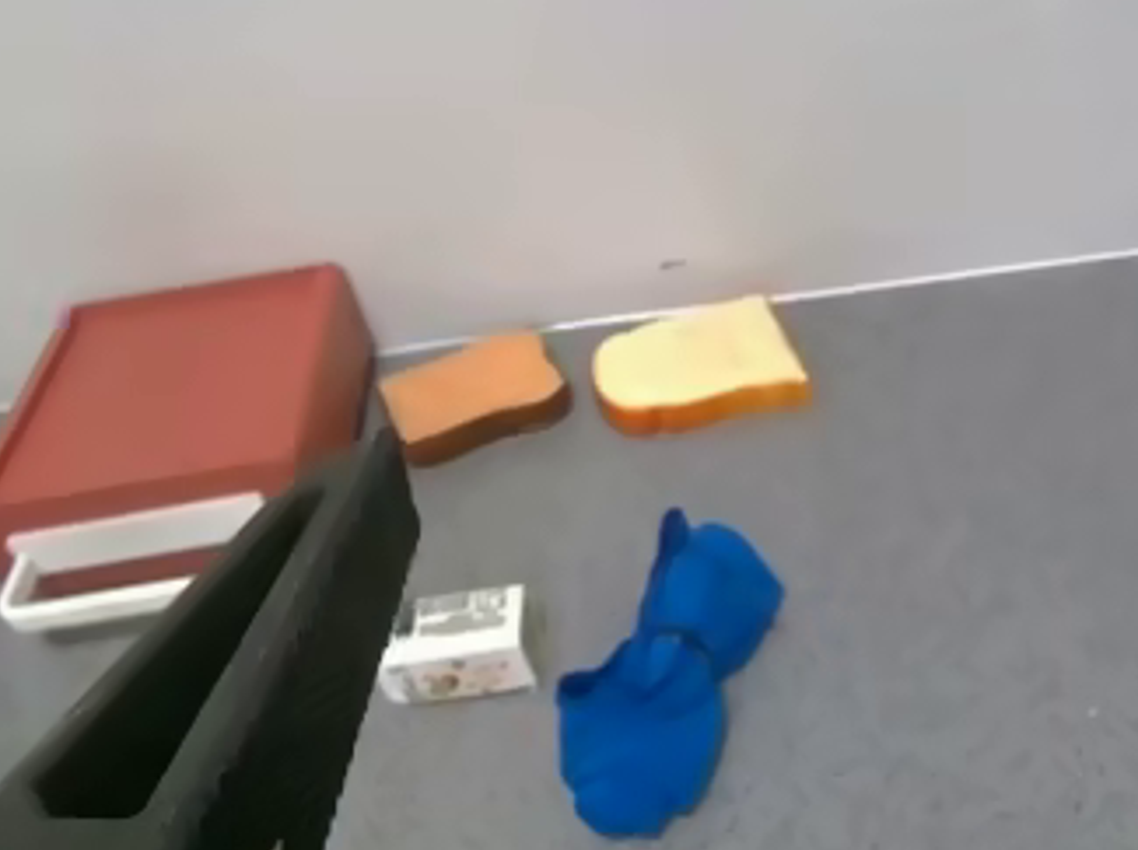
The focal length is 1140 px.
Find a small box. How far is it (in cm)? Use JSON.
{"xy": [453, 645], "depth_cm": 57.0}
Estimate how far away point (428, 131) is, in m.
0.729
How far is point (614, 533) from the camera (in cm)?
67.4
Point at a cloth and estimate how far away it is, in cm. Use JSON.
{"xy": [663, 673], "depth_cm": 52.6}
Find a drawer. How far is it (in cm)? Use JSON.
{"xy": [183, 407], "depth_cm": 68.7}
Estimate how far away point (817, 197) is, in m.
0.779
